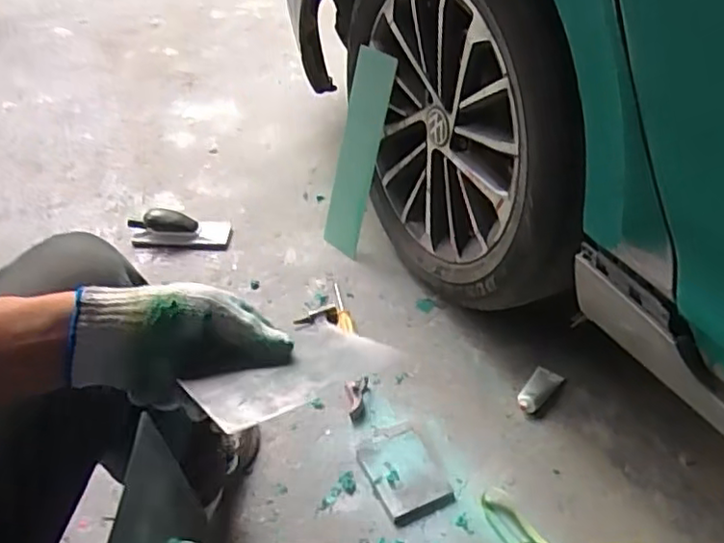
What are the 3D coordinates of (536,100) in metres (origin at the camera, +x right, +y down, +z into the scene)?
(0.214, -0.209, 0.798)

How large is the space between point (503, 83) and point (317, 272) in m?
0.549

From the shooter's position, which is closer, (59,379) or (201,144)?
(59,379)

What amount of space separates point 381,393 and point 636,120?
0.563 metres

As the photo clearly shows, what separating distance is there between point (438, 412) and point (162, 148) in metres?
1.016

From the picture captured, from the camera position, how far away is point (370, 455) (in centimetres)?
93.3

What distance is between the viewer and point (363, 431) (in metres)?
0.982

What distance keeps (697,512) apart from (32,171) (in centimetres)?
151.5

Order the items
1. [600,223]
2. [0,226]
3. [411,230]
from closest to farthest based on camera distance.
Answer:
[600,223]
[411,230]
[0,226]

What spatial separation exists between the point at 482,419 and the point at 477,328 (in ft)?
0.617

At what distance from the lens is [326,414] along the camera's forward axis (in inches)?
39.38

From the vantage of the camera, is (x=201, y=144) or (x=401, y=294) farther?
(x=201, y=144)

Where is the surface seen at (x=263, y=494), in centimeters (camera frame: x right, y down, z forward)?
(-13.6, 30.7, 89.5)

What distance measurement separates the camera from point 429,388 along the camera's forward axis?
1.058m

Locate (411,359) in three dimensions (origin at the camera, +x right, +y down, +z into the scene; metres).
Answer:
(0.085, 0.150, 1.110)

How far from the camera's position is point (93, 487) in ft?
2.891

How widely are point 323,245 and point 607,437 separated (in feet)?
2.059

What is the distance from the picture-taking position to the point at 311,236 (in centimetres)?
132.0

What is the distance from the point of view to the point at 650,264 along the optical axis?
72.3 centimetres

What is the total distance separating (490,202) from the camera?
38.46 inches

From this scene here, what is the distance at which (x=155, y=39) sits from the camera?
7.277 feet

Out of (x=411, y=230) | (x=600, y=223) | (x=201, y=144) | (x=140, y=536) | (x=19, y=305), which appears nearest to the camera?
(x=140, y=536)

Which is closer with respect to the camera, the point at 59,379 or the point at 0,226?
the point at 59,379
